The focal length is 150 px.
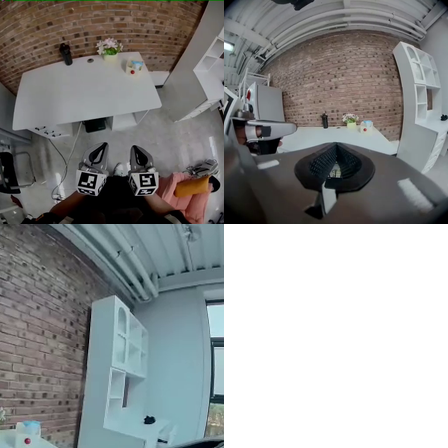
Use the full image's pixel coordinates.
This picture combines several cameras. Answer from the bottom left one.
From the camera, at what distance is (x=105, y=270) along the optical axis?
2.002m

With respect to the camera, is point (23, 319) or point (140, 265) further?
point (140, 265)

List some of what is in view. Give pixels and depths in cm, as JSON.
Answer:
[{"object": "box", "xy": [27, 437], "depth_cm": 46.4}]

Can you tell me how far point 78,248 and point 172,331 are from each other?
1641 millimetres

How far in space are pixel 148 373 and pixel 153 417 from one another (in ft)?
2.706

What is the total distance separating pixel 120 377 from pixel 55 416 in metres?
0.677

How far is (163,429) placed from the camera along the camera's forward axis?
1.318 metres

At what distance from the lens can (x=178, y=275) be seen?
2506mm

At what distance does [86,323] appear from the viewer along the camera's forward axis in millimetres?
1504

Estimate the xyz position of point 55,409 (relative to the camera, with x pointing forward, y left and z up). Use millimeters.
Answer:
(1010, 416, -573)

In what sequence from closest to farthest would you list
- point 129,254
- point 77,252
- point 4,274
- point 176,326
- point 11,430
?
point 11,430
point 4,274
point 77,252
point 129,254
point 176,326

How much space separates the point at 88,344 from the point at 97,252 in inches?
39.79

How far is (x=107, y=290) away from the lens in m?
1.996

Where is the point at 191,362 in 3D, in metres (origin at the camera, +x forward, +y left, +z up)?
(2.098, -1.112, -0.307)

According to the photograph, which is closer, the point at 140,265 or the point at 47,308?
the point at 47,308

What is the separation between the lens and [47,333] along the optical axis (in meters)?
1.059

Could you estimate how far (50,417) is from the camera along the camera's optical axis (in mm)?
943

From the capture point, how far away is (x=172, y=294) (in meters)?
2.529
